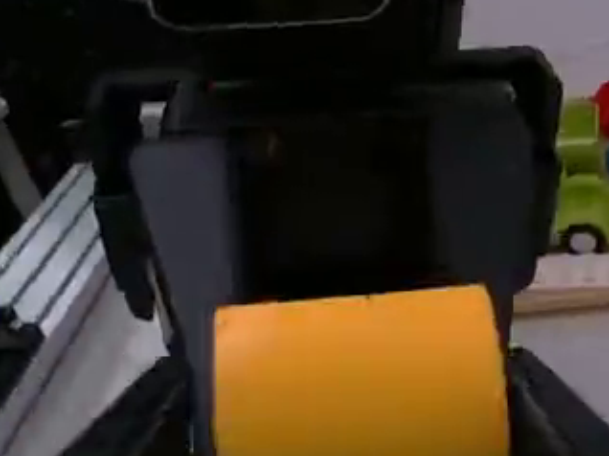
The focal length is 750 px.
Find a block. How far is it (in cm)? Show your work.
Position in the image: (362, 389)
Edges: (211, 443), (507, 426)
Apparent span = √((507 - 211)² + (443 - 426)²) = 296 px
Actual span ≈ 3.1 cm
Distance = focal length · actual span / apparent span = 750 · 3.1 / 296 = 7.9 cm
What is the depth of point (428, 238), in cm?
12.7
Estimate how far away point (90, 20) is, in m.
0.222
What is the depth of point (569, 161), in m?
0.565
